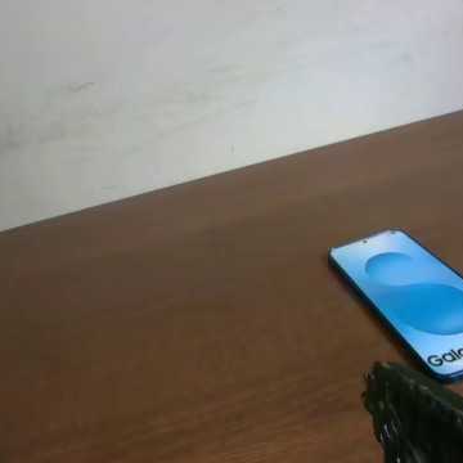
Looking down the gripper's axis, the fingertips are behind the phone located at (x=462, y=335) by 15.3 centimeters.
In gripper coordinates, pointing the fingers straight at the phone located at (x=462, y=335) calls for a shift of 19.0 centimeters to the right and 11.5 centimeters down.
